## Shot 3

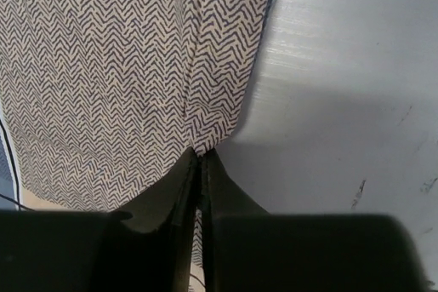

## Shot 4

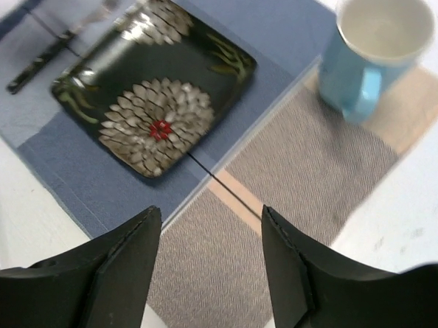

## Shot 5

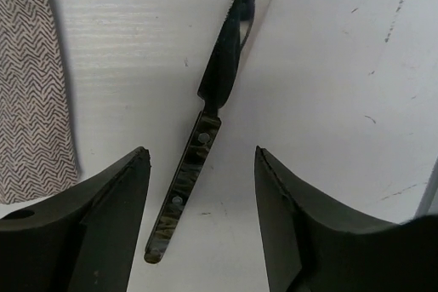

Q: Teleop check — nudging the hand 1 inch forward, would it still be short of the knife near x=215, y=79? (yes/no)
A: yes
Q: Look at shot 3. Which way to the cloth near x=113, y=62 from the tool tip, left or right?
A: left
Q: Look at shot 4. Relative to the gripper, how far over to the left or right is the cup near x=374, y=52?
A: Roughly 5.5 inches to the right.
